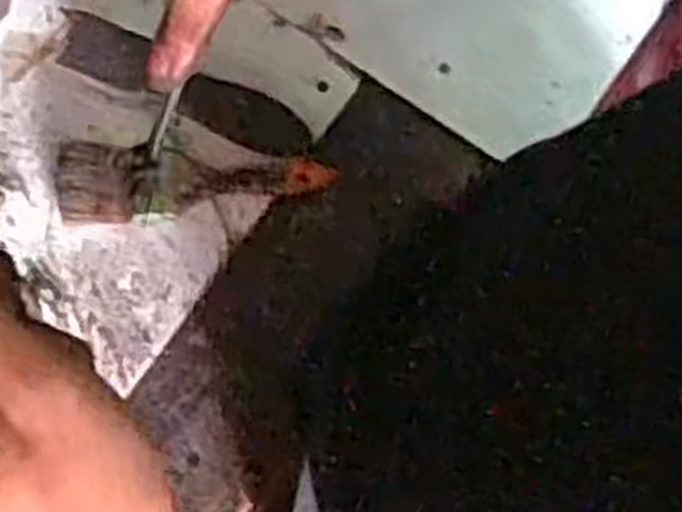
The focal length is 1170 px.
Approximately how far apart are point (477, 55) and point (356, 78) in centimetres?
8.4

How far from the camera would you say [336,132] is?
78.5 cm

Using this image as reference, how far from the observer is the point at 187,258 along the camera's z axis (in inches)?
30.08

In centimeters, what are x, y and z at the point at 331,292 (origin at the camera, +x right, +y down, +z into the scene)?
(-0.7, 2.3, 78.1)

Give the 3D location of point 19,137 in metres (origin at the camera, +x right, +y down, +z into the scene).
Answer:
(-0.217, -0.080, 0.771)

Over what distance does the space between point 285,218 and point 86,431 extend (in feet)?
1.699

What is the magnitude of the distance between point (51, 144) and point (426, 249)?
0.258m

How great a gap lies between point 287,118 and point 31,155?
0.173 m

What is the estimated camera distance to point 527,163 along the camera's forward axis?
79.2 centimetres

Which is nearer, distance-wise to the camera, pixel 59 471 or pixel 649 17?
pixel 59 471

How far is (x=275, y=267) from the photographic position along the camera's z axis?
2.538 feet

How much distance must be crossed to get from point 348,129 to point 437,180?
0.067 m

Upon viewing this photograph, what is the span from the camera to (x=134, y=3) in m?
0.802

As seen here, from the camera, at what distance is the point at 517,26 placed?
814 millimetres

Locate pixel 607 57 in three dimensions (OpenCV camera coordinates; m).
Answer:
(0.177, -0.134, 0.812)

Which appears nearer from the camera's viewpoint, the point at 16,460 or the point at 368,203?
the point at 16,460

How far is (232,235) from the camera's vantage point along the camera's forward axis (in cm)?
76.8

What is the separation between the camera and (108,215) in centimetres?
75.7

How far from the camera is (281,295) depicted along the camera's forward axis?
775 millimetres

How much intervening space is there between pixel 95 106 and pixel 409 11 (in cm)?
22.4

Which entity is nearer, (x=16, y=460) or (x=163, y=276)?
(x=16, y=460)
